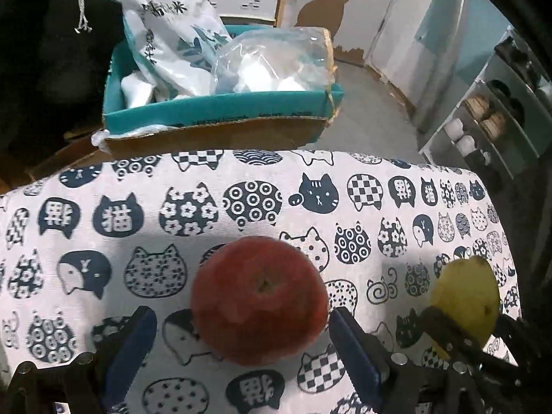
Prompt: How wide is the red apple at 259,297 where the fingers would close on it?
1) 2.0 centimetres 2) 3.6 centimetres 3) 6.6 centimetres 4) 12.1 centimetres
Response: 3)

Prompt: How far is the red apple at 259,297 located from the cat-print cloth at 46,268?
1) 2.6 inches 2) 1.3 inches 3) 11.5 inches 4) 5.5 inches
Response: 4)

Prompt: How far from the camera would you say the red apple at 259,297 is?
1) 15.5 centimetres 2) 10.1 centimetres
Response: 2)

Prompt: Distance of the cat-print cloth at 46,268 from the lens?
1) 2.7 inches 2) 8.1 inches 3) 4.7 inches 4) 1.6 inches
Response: 3)

